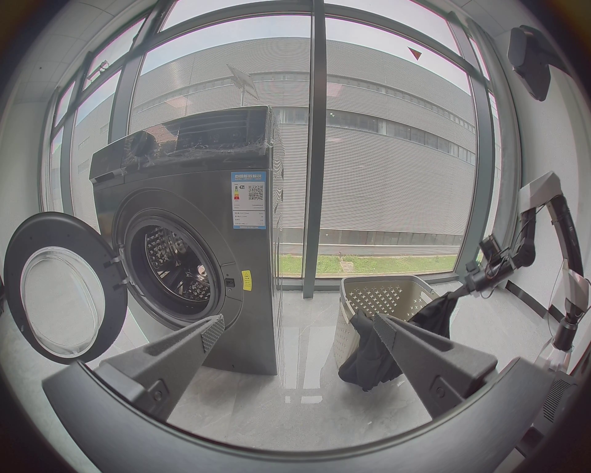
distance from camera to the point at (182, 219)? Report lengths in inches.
12.2 in.
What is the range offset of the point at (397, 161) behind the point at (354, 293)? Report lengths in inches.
9.1 in.
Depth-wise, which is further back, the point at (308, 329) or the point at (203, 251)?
The point at (308, 329).
